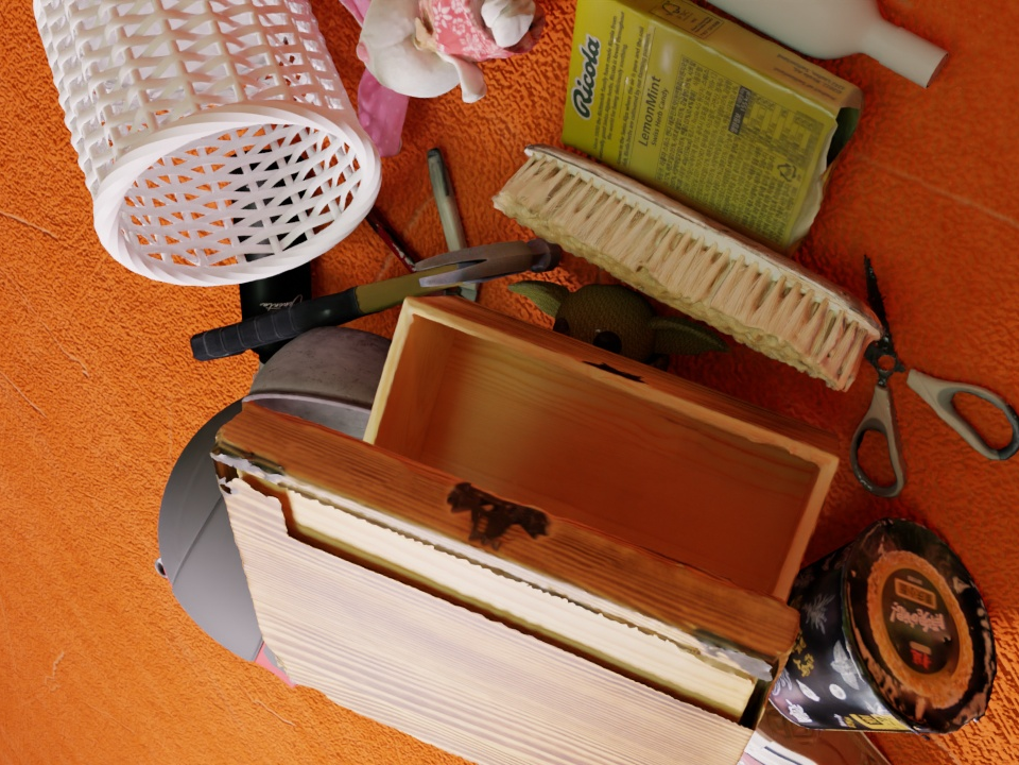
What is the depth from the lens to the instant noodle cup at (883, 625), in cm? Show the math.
Opposite edges: (781, 672), (996, 670)
Actual span across the line of sight ≈ 14.4 cm
Span in pixels = √((996 − 781)² + (672 − 670)²) = 215 px
Focal length ≈ 970 px
Depth = focal length × actual span / span in pixels = 970 × 14.4 / 215 = 65.0 cm
